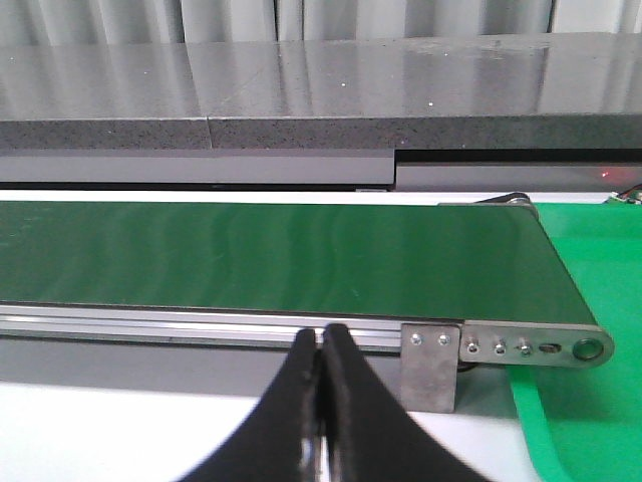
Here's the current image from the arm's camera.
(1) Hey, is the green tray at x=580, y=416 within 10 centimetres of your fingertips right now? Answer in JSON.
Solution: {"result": false}
